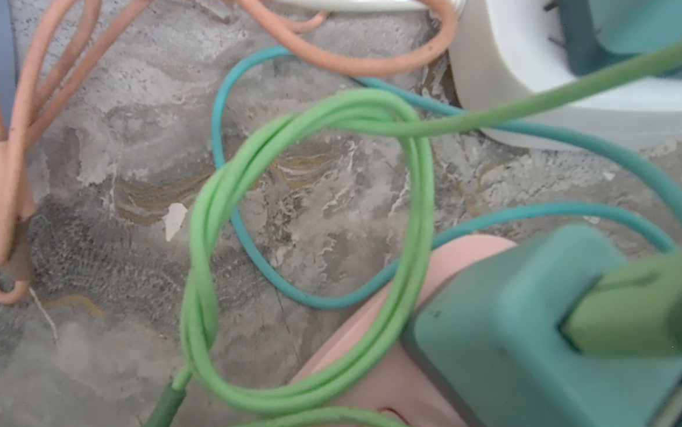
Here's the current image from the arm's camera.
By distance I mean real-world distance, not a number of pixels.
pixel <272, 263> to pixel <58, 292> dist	0.07m.
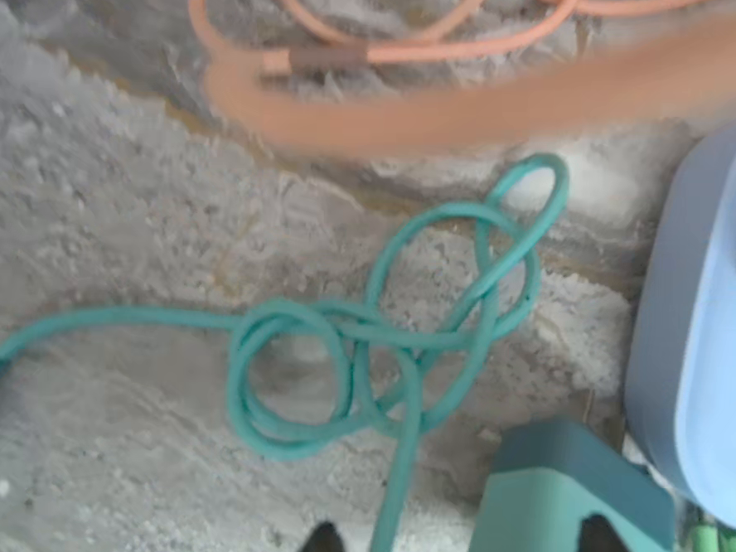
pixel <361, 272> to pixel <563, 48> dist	0.08m.
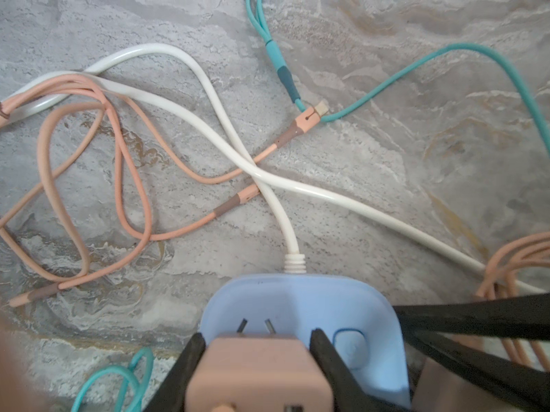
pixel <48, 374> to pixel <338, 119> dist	0.24m.
